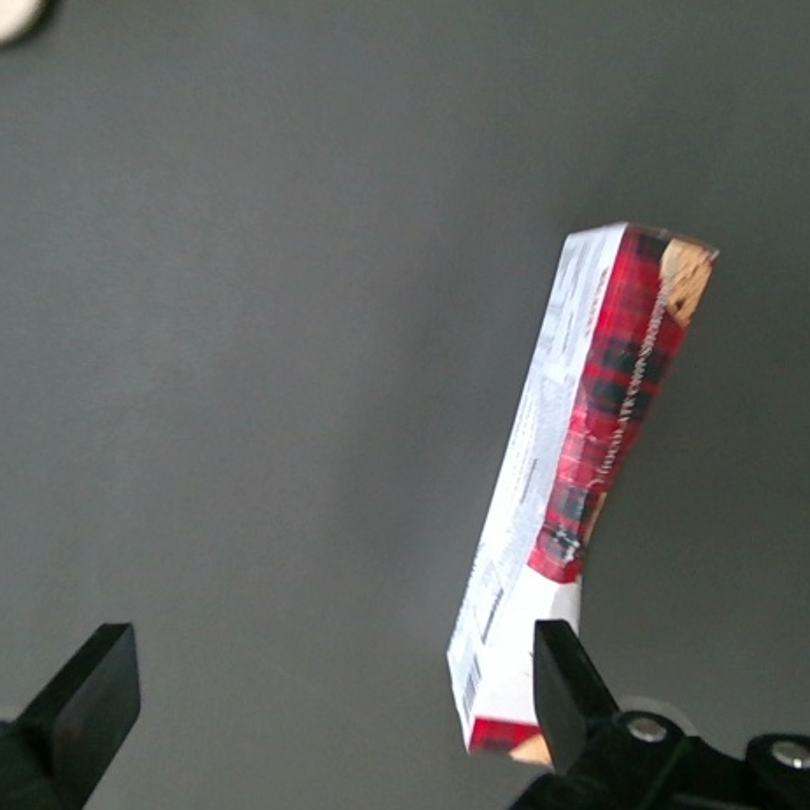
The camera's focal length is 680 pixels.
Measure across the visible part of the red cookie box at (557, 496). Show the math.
Actual size ≈ 24.0 cm
Opposite edges: (473, 751), (645, 231)
Size in pixels = √((645 − 473)² + (751 − 231)²) = 548 px
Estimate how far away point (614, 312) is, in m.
0.263
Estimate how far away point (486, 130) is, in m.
0.328
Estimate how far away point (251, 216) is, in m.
0.330
